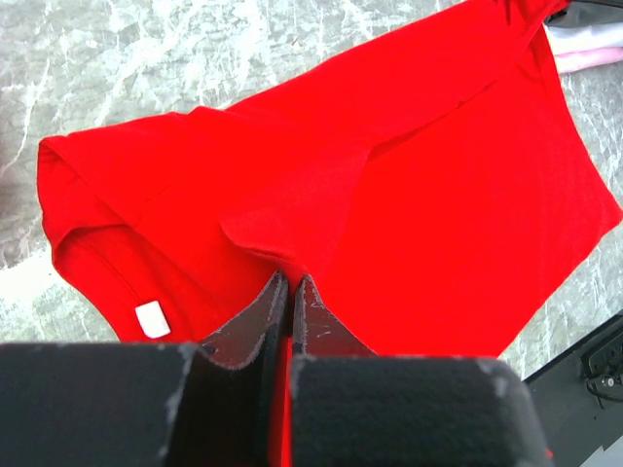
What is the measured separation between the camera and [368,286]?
36.1 centimetres

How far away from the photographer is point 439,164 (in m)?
0.416

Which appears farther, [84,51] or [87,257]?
[84,51]

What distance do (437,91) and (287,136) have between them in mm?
199

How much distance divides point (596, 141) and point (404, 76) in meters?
0.351

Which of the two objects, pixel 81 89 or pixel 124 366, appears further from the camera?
pixel 81 89

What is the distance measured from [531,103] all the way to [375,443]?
574 millimetres

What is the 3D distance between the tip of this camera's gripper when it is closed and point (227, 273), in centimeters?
15.1

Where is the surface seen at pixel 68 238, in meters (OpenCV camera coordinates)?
(-0.171, 0.002, 0.267)

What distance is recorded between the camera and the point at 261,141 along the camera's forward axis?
1.068 feet

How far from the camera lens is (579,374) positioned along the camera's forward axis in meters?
0.465

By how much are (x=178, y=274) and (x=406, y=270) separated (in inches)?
8.52

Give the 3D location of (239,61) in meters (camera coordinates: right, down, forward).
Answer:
(-0.064, -0.158, 0.344)

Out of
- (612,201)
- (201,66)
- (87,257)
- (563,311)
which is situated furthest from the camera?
(612,201)

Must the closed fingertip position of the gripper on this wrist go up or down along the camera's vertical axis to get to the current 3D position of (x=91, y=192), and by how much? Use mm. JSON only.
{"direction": "up", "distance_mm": 49}

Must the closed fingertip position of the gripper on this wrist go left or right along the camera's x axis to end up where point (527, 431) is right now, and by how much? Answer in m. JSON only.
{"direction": "right", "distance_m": 0.023}

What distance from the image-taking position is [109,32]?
30.2cm

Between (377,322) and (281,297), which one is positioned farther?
(377,322)

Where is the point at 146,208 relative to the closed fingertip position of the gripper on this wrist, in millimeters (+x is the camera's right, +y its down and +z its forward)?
(-117, -38, 135)

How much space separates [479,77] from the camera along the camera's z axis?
1.489 feet

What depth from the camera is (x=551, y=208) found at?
1.576 ft

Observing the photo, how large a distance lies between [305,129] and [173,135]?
0.382 ft

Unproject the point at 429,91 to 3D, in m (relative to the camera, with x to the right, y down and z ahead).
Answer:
(0.132, -0.160, 0.420)

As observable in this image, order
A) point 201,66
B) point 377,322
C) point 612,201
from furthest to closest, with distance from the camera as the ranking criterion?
point 612,201
point 377,322
point 201,66

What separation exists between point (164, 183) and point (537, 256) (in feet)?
1.403

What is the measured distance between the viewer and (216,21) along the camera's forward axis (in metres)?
0.340

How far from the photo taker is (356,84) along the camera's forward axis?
382mm
